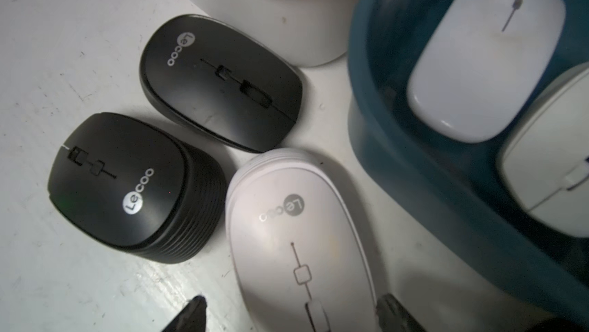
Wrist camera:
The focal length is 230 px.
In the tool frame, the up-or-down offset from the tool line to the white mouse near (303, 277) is 10 millimetres up.
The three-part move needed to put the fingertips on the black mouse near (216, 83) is 40 millimetres left, 74 millimetres up and 62 millimetres forward.
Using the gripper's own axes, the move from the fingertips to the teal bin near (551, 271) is 66 millimetres right, 40 millimetres up and 19 millimetres back.
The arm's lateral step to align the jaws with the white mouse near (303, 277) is 4 millimetres right.
